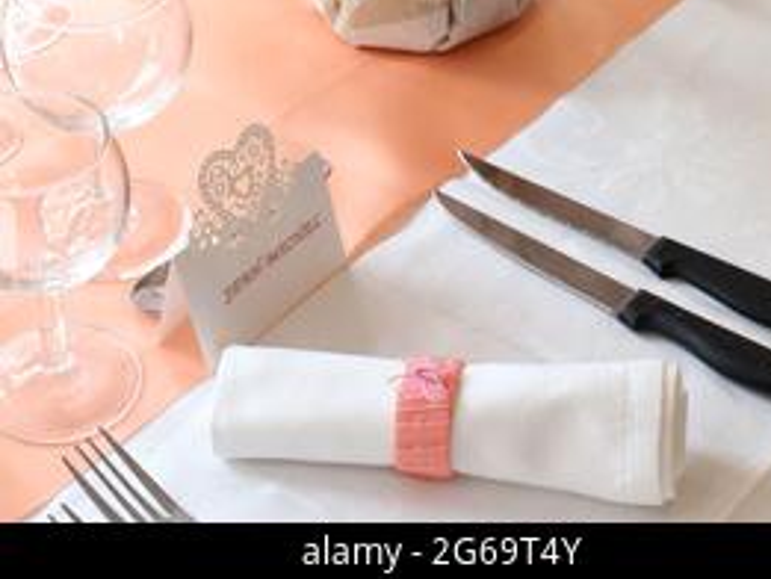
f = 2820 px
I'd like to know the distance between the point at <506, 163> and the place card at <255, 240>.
roughly 16 cm

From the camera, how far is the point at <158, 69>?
roughly 125 cm

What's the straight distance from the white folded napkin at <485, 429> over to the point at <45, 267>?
roughly 19 cm

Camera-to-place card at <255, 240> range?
roughly 119 cm

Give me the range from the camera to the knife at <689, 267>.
roughly 122 cm

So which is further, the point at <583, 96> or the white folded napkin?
the point at <583, 96>

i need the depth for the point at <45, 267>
roughly 116 cm

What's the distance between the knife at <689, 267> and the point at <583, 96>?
roughly 15 cm

